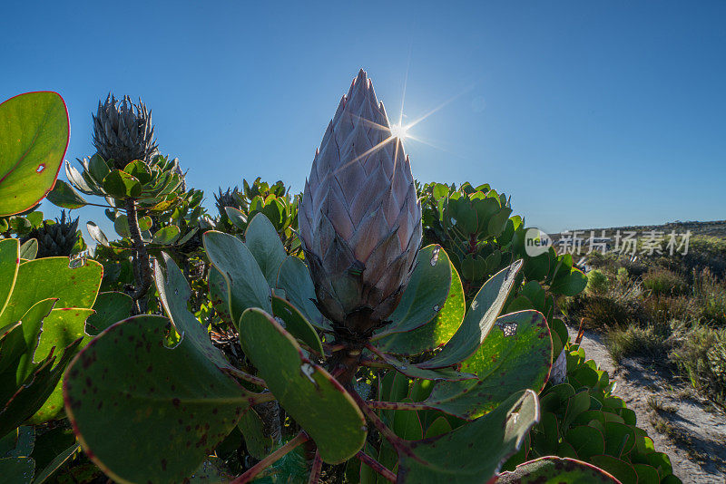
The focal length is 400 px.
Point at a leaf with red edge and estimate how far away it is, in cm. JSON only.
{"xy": [499, 367], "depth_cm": 21.6}
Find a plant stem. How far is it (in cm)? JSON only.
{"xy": [140, 256], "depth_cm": 53.3}
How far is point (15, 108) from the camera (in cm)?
17.7
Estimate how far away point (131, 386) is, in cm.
16.0
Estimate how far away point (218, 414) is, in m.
0.185
